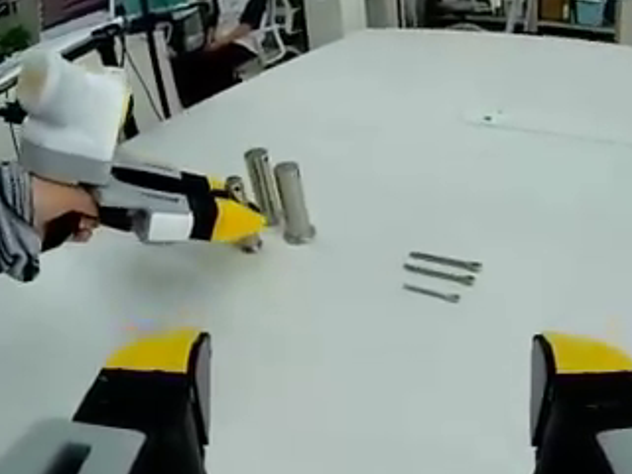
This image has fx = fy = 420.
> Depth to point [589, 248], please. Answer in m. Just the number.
0.268
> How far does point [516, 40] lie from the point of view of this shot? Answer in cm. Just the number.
82.1
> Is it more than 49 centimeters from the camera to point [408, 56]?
yes
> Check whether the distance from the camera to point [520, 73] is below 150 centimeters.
yes
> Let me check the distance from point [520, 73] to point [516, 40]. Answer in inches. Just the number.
11.9
